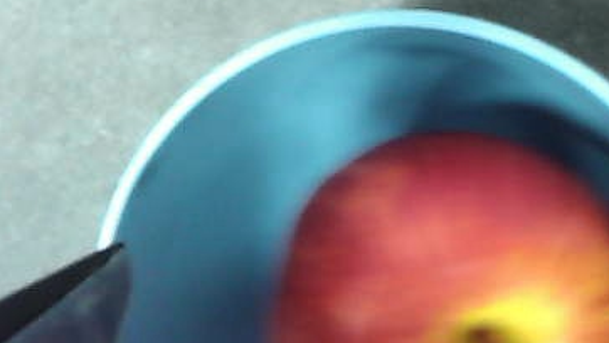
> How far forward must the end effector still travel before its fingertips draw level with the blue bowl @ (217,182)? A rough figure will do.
About 0.04 m
